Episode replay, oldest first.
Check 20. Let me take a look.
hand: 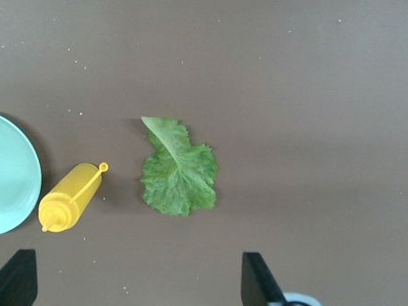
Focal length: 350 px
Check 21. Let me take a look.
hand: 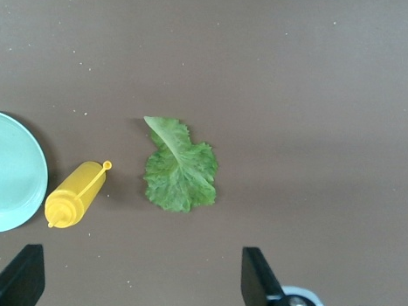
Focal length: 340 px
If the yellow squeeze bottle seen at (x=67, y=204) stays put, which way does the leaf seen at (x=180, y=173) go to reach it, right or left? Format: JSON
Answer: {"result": "left"}
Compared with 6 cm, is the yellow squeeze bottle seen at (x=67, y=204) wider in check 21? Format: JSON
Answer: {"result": false}
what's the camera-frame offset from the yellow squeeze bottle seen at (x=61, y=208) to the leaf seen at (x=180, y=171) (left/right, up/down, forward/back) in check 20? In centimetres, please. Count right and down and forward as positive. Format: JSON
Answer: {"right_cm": 13.8, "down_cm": -2.7, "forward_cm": 13.1}
